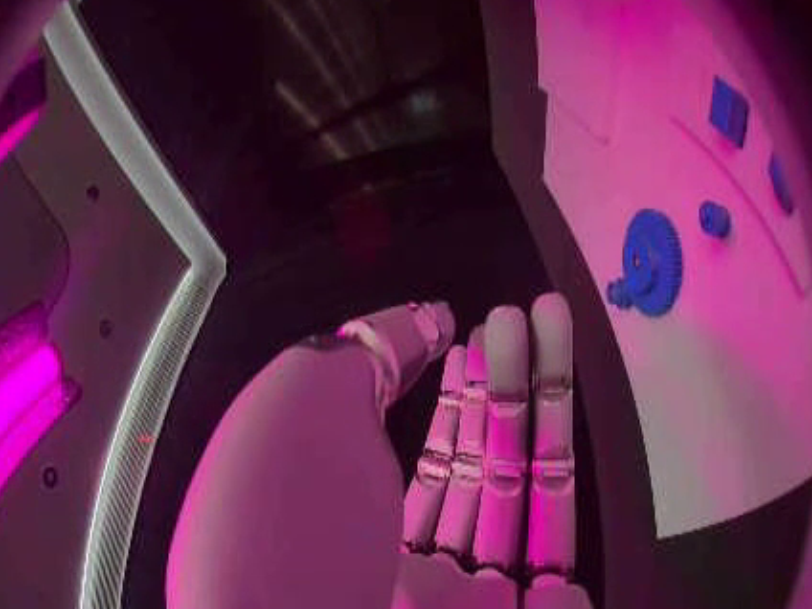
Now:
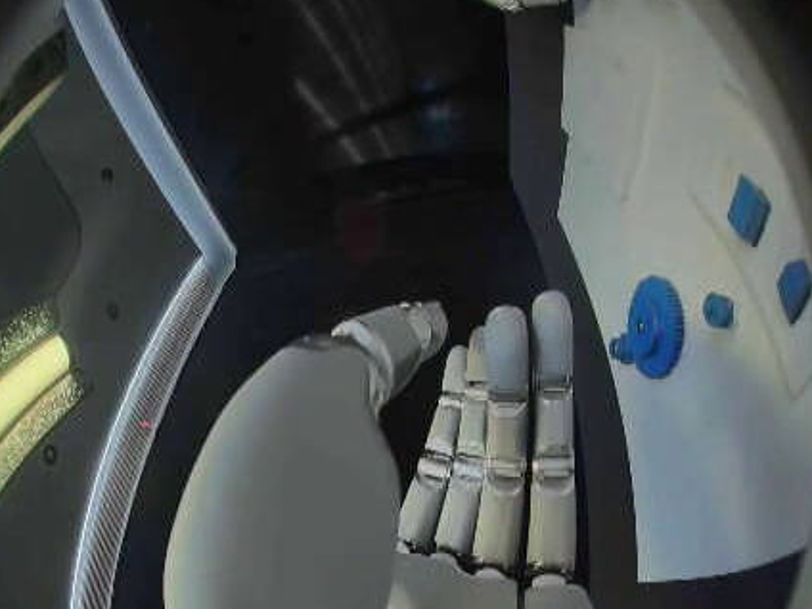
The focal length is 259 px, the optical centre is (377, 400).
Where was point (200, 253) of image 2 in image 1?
[189, 263]
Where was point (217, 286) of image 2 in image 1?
[209, 294]
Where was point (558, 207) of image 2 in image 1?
[542, 169]
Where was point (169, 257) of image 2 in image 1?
[159, 269]
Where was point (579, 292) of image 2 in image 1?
[570, 249]
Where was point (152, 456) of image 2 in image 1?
[151, 470]
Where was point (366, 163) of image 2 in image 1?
[350, 159]
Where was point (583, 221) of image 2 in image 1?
[567, 175]
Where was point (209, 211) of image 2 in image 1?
[198, 221]
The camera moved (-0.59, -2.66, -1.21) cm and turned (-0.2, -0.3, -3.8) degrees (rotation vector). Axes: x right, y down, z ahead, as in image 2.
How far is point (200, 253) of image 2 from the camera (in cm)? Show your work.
Match in image 1: (189, 263)
Lens distortion: too large to triangulate
Depth by eye ≈ 136.5 cm
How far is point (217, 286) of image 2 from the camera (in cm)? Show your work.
Match in image 1: (209, 294)
Lens distortion: too large to triangulate
Depth by eye ≈ 145.9 cm
